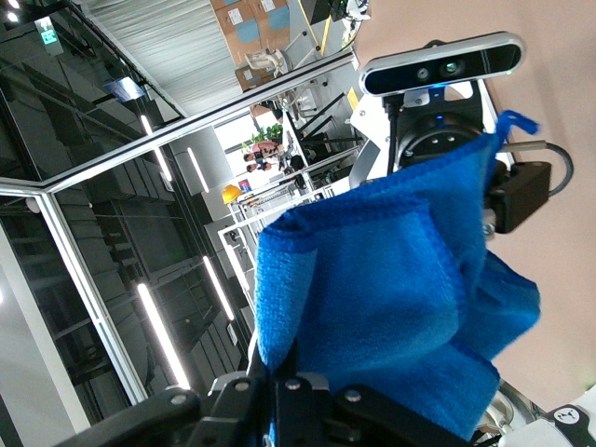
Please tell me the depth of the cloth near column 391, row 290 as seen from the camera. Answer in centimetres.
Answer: 15.7 cm
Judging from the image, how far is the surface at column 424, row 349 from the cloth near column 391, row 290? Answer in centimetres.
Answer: 3.0 cm
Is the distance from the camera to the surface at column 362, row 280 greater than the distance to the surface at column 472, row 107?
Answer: no
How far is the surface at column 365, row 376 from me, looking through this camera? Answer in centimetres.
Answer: 15.7 cm
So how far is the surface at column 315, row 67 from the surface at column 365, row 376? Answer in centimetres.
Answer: 116.4 cm
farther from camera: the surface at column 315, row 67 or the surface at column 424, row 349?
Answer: the surface at column 315, row 67
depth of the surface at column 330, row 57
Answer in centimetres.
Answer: 116.8 cm
